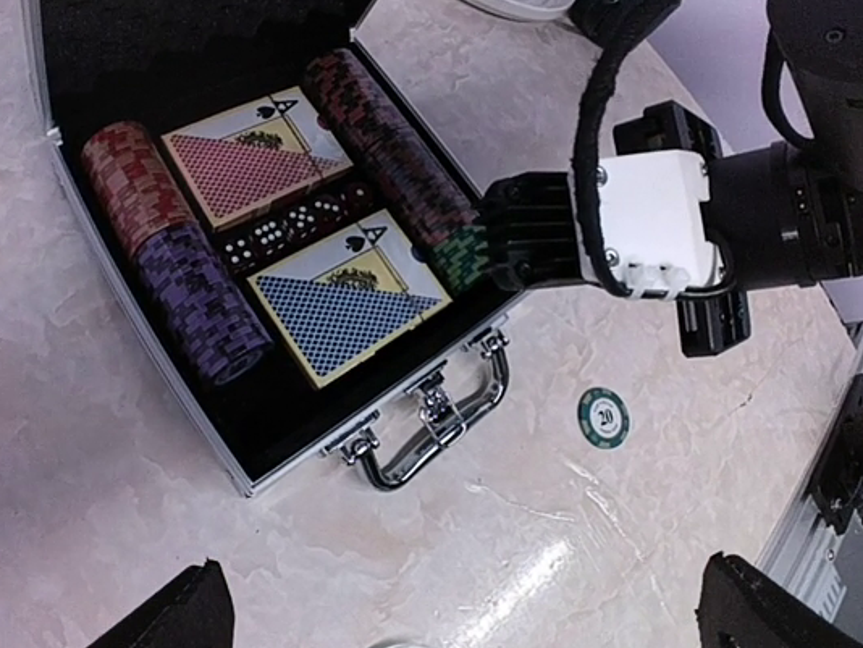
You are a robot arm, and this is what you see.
Which way and how far, horizontally and vertically, to line the fingers up with the case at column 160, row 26? Roughly is fine.
15 cm left, 11 cm up
Could you work out how far sideways the hand needs to shift to line up with the green chip at column 603, row 414? Roughly is fine.
9 cm right
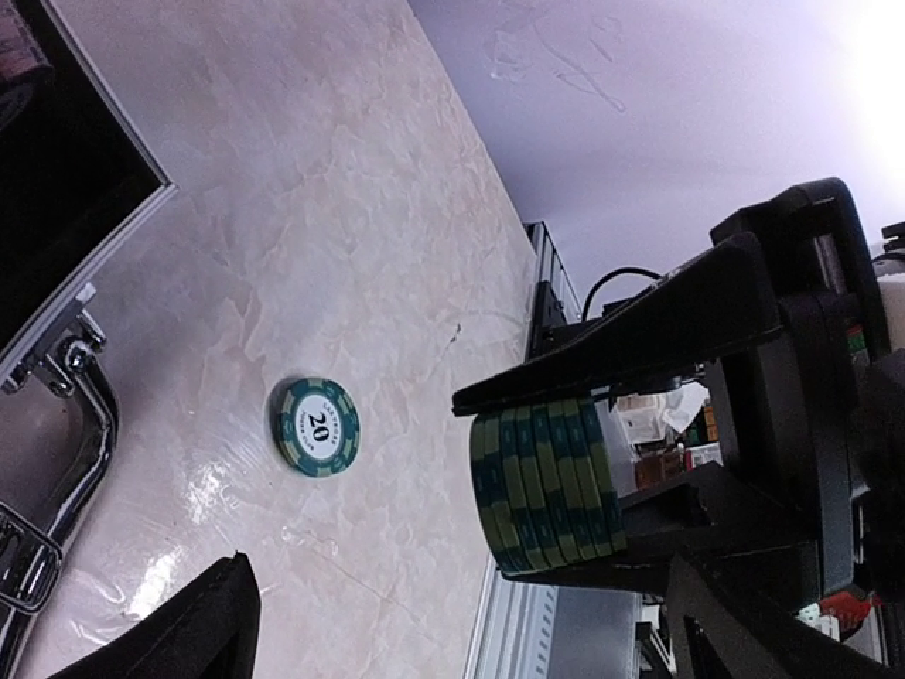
Could you work out how far sideways the hand needs to shift to line up with the green striped poker chip at column 318, row 432? Roughly is fine.
5 cm left
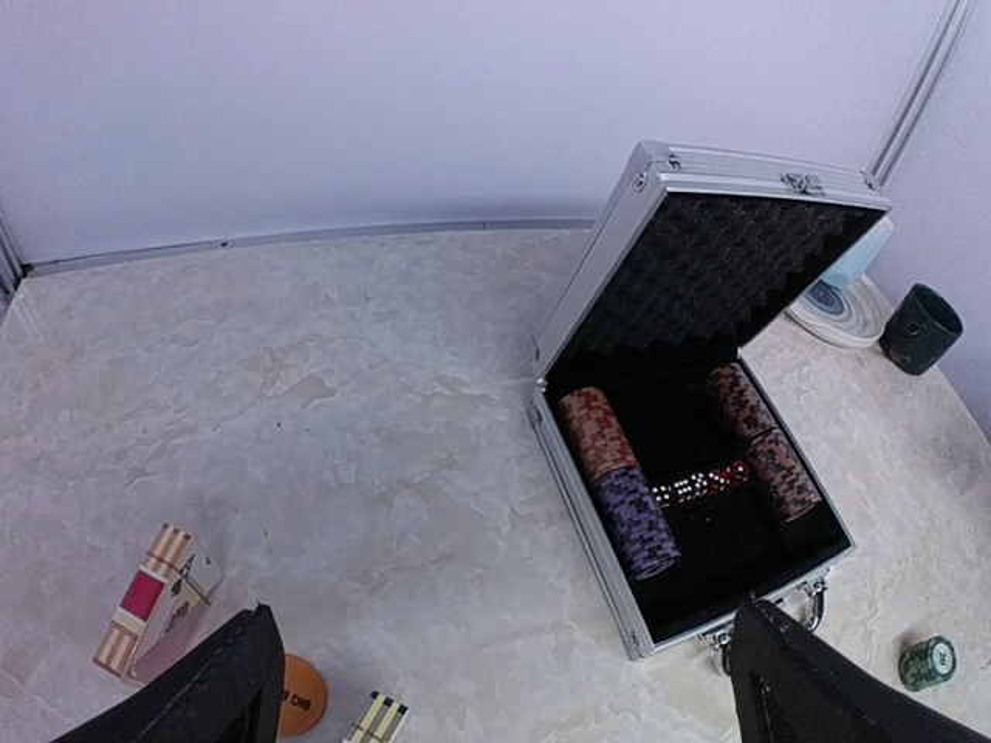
Could you work out how far sideways the hand needs to shift to line up with the orange disc? Roughly is fine.
11 cm left
